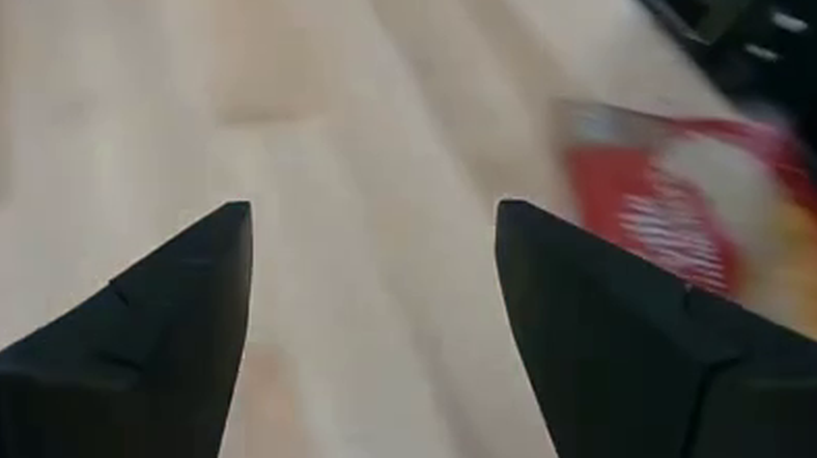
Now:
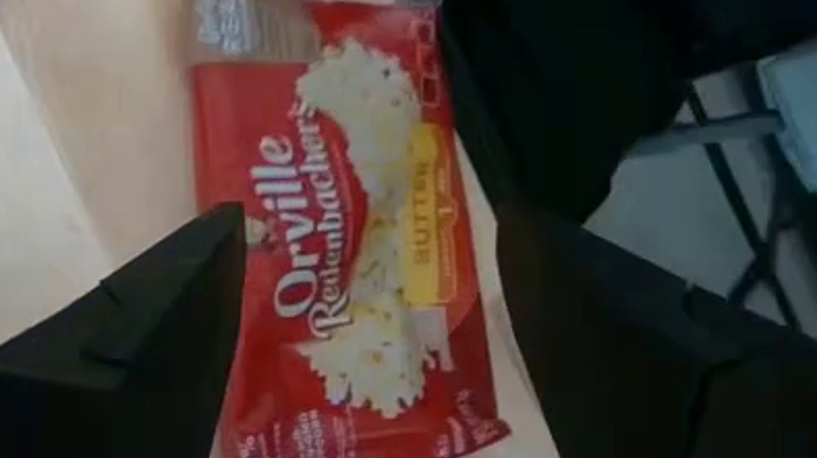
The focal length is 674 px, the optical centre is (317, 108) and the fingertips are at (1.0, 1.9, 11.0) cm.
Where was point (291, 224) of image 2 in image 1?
[667, 256]
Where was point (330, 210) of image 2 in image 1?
[701, 252]
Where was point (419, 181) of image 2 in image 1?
[793, 244]
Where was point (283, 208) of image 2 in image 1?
[656, 244]
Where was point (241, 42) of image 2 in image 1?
[605, 135]
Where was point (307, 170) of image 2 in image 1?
[675, 221]
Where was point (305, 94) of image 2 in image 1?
[665, 170]
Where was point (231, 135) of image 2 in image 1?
[601, 193]
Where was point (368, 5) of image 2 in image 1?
[718, 121]
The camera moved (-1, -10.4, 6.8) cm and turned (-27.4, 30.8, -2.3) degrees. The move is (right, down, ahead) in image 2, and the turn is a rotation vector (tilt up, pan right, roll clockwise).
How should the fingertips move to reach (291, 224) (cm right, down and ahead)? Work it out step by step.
Same point in image 1: (667, 256)
Lens distortion: small
Without the rotation = (667, 256) rotated by (27.4, -30.8, 2.3) degrees = (274, -73)
Parallax in y = -73 - 224 = -297 px
Pixels from centre = -73 - 108 = -181 px
Depth = (focal length × move down - pixels from centre × move ahead) / parallax = (674 × (-10.4) - (-181) × 6.8) / (-297) = (-7009.6 - (-1230.8)) / (-297) = -5778.8 / (-297) = 19.5 cm
Right of the camera = (x - centre x) × depth / focal length = (291 - 317) × 19.5 / 674 = -0.8 cm
Down from the camera = (y - centre y) × depth / focal length = (224 - 108) × 19.5 / 674 = 3.4 cm
Offset = (right, down, depth) - fingertips = (-0.8, 3.4, 19.5) - (1.0, 1.9, 11.0) = (-1.8, 1.5, 8.5) cm
Is that point where the fingertips would close? no
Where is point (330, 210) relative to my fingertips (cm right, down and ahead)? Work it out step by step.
Same point in image 1: (701, 252)
Lens distortion: small
Without the rotation = (701, 252) rotated by (27.4, -30.8, 2.3) degrees = (301, -75)
Parallax in y = -75 - 210 = -285 px
Pixels from centre = -75 - 108 = -183 px
Depth = (focal length × move down - pixels from centre × move ahead) / parallax = (674 × (-10.4) - (-183) × 6.8) / (-285) = (-7009.6 - (-1244.4)) / (-285) = -5765.2 / (-285) = 20.2 cm
Right of the camera = (x - centre x) × depth / focal length = (330 - 317) × 20.2 / 674 = 0.4 cm
Down from the camera = (y - centre y) × depth / focal length = (210 - 108) × 20.2 / 674 = 3.1 cm
Offset = (right, down, depth) - fingertips = (0.4, 3.1, 20.2) - (1.0, 1.9, 11.0) = (-0.6, 1.2, 9.2) cm
Is that point where the fingertips would close? no
